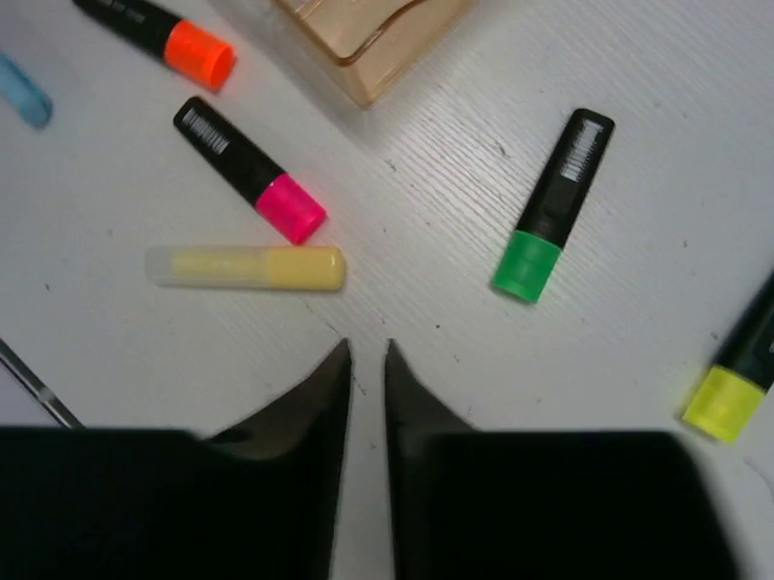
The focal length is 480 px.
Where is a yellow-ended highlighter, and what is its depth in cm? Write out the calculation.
Pixel: (206, 266)
Endpoints: (245, 247), (245, 288)
Size in pixels = 288 − 247 = 41 px
Actual size ≈ 2.3 cm
Depth = focal length × actual size / size in pixels = 480 × 2.3 / 41 = 26.9 cm
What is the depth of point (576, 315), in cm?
25.9
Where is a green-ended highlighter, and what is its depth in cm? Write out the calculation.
Pixel: (547, 222)
Endpoints: (513, 294), (596, 114)
Size in pixels = √((596 − 513)² + (294 − 114)²) = 198 px
Actual size ≈ 10.3 cm
Depth = focal length × actual size / size in pixels = 480 × 10.3 / 198 = 25.0 cm
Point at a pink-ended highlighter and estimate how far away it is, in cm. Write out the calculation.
Pixel: (261, 181)
Endpoints: (183, 106), (312, 231)
Size in pixels = √((312 − 183)² + (231 − 106)²) = 180 px
Actual size ≈ 10.5 cm
Depth = focal length × actual size / size in pixels = 480 × 10.5 / 180 = 28.0 cm
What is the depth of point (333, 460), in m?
0.09
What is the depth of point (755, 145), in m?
0.25
